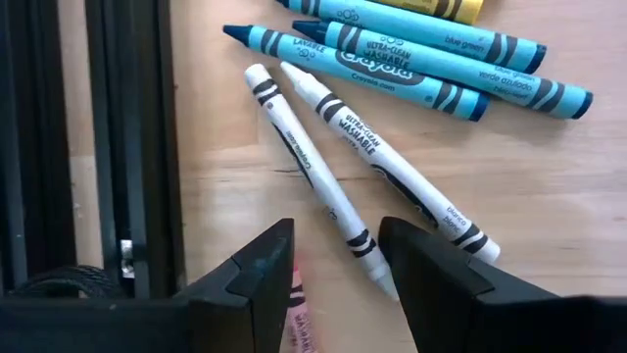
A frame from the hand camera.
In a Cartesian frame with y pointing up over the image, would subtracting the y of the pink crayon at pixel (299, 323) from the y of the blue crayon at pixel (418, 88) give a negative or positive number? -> Positive.
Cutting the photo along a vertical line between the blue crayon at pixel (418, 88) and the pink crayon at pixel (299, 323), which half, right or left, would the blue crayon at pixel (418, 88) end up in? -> Right.
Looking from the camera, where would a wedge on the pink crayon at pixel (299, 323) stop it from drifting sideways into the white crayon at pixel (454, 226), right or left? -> Right.
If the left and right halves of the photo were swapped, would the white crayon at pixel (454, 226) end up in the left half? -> Yes.
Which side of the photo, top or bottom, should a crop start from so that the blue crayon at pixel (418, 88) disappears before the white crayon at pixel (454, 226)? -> Top.
